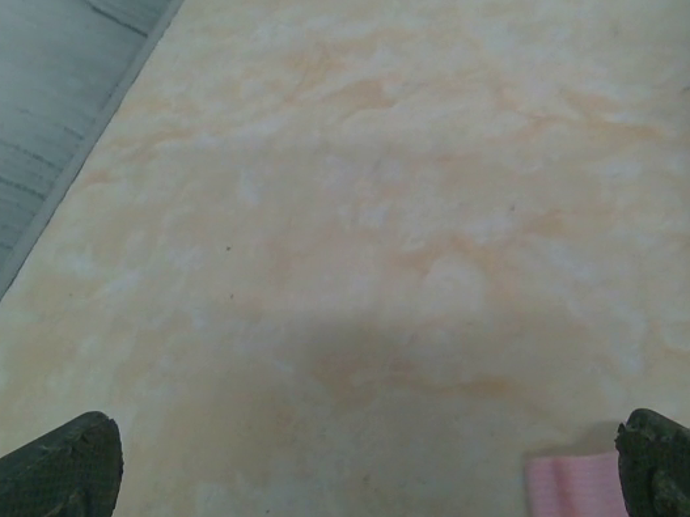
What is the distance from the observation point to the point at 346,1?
0.333 meters

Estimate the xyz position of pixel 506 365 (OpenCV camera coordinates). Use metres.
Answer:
(0.057, 0.038, 0.179)

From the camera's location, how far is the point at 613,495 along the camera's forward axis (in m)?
0.149

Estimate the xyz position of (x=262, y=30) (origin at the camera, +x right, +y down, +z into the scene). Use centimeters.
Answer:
(-5.3, -14.6, 33.3)

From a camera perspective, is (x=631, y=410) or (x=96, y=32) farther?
(x=96, y=32)

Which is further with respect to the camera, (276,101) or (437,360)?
(276,101)

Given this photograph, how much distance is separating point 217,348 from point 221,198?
82 millimetres

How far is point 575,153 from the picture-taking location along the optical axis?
0.228 meters

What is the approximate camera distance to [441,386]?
0.589 feet

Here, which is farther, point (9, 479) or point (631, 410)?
point (631, 410)

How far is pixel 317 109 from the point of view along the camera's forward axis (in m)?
0.278

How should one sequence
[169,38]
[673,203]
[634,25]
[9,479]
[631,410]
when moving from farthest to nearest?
[169,38], [634,25], [673,203], [631,410], [9,479]

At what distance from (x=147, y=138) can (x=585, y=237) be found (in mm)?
235

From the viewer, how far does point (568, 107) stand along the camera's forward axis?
0.800 ft

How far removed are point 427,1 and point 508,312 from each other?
21.6 centimetres

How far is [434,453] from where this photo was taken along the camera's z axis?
16.7 centimetres

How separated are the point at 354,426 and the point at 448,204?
0.340 feet

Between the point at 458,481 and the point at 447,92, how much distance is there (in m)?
0.190

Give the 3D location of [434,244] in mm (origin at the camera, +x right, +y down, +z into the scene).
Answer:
(37, -6, 215)

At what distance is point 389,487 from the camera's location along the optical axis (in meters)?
0.164

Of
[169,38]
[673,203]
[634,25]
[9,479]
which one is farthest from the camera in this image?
[169,38]

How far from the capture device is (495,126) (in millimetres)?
246

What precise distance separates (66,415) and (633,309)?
22.1cm
